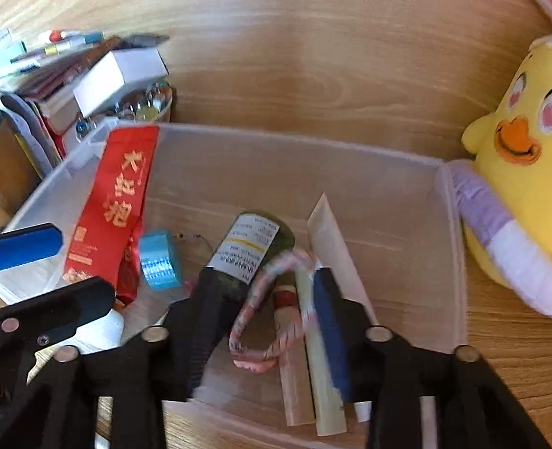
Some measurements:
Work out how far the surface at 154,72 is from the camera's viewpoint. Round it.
About 0.26 metres.
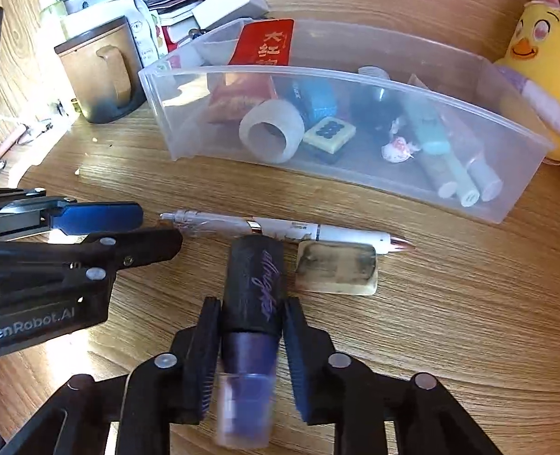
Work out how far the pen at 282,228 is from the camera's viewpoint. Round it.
About 0.15 metres.
